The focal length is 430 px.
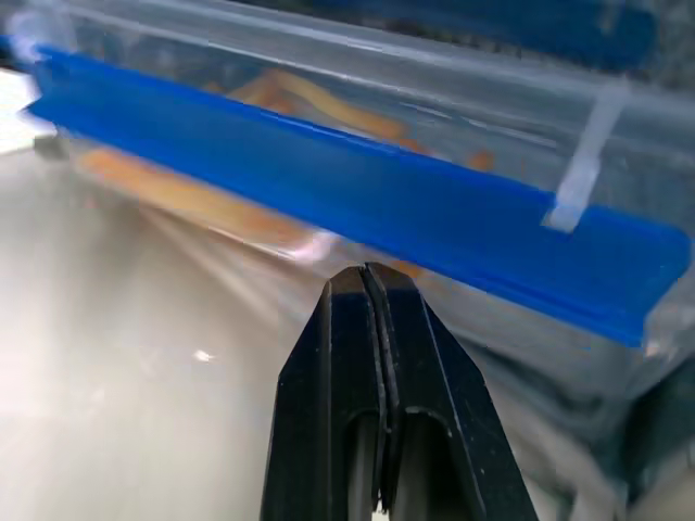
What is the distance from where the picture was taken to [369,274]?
0.286ft

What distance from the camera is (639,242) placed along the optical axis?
7.9 cm

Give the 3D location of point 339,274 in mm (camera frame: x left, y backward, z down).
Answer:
(0, -90, 3)

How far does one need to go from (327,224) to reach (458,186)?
0.03 meters

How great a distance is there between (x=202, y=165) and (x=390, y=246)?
55 millimetres

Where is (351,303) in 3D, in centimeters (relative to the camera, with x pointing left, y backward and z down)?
(-0.2, -7.4, 0.8)

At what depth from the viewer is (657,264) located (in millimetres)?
78

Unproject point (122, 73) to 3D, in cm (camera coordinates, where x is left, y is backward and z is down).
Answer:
(6.5, -12.6, -5.5)

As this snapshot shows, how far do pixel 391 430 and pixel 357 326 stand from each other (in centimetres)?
1.7

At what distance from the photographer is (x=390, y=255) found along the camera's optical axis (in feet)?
0.33

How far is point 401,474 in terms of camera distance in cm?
6.1

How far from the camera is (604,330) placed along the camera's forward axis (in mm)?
80

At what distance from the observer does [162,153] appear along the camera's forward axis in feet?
0.39

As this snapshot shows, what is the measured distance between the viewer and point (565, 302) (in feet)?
0.27

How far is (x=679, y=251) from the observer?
77mm
